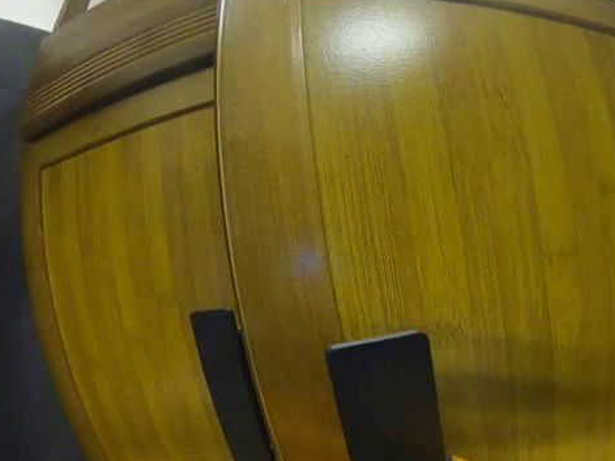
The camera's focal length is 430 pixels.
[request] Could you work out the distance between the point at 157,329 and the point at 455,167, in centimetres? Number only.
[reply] 24.3
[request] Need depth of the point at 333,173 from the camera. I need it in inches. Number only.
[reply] 6.1
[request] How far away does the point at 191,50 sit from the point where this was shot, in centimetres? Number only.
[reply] 28.8
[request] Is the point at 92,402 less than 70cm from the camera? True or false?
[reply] True.
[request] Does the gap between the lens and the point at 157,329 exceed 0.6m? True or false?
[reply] False.
